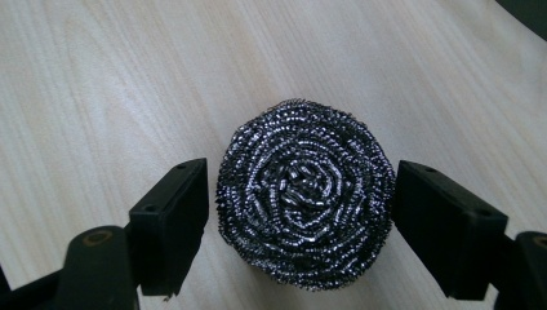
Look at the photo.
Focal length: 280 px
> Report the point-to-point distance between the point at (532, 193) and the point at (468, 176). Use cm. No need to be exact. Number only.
3
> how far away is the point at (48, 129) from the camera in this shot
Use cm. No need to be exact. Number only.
12
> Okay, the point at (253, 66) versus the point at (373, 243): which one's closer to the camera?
point at (373, 243)
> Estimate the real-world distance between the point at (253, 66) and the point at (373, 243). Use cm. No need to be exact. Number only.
9
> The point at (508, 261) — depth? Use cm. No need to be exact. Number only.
6
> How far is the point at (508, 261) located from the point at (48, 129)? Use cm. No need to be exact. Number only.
16
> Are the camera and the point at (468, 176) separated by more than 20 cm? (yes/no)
No.
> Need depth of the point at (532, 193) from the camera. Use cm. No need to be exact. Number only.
12
